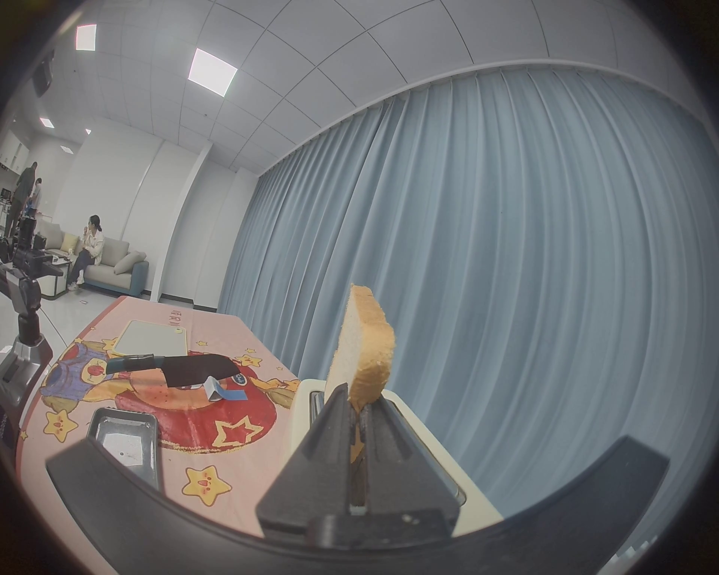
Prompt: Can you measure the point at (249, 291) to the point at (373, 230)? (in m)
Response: 1.83 meters

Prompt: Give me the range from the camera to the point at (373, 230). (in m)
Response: 1.12 meters

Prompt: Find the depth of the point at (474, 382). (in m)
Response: 0.64 meters

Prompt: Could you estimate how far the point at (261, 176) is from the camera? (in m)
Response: 3.43 meters

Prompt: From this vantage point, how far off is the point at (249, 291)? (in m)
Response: 2.19 meters

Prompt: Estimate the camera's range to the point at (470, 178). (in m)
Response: 0.81 meters

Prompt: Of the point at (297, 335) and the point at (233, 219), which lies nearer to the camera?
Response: the point at (297, 335)

